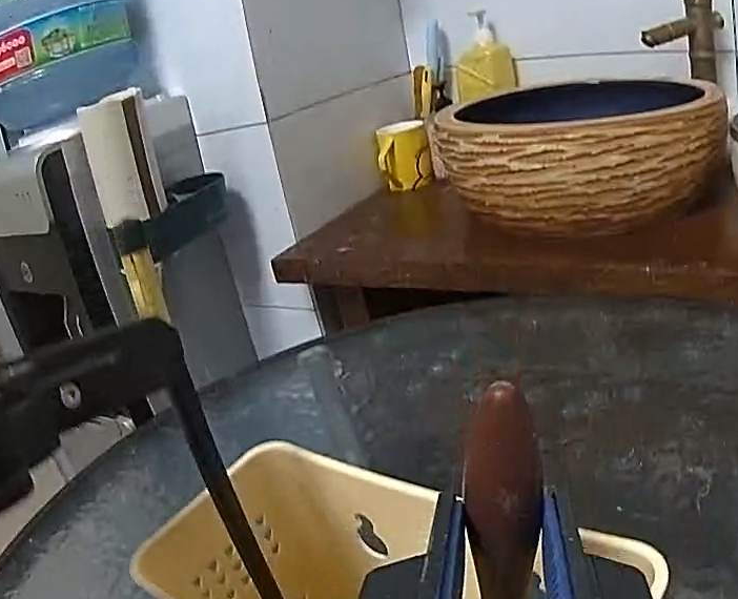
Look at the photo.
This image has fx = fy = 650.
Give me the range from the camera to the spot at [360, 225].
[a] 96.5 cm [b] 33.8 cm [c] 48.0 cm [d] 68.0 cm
[a]
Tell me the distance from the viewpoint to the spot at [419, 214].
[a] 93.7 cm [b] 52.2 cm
[a]
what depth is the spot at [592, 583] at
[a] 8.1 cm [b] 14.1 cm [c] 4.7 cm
[a]
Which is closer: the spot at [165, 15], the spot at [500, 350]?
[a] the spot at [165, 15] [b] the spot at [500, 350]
[b]
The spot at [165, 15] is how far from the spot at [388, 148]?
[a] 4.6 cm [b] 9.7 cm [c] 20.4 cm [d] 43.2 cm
[d]
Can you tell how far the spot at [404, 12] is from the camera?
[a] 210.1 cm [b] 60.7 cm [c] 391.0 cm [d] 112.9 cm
[d]
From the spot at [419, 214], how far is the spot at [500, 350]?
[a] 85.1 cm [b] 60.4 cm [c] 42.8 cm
[c]
